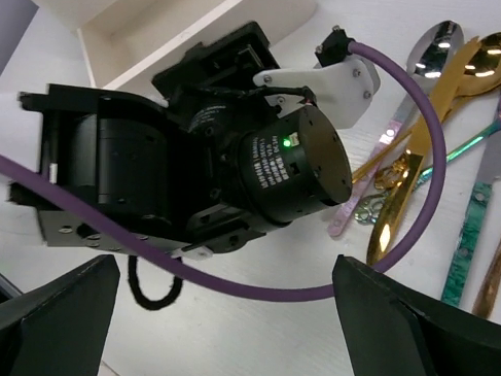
Which lateral direction should the end effector move to get clear of the gold knife at (419, 144)?
left
Which direction must the silver spoon at (433, 49) be moved, horizontally, to be centred in the photograph?
left
Which vertical direction in the frame gets the gold spoon at (492, 65) over to the gold knife at (419, 144)?
down
Does the teal knife at (499, 144) sit right of your fingertips? (yes/no)
yes
how far and which way, in camera directions (left/right, up/down, forward/back), is the gold spoon at (492, 65) from the teal knife at (499, 144)?
left by 0.4 cm / up by 6.4 cm / forward by 0.3 cm
